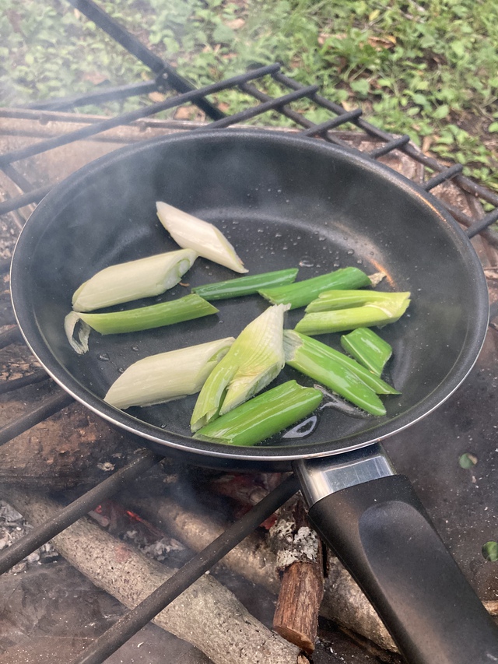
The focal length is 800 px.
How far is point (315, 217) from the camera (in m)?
0.516
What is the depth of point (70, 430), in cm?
43.3
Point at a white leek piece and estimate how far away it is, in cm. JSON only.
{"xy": [166, 375], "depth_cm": 41.0}
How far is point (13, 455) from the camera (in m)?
0.416
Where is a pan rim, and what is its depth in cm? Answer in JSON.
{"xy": [229, 451], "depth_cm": 35.1}
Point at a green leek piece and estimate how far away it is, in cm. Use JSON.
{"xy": [135, 319], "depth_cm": 44.0}
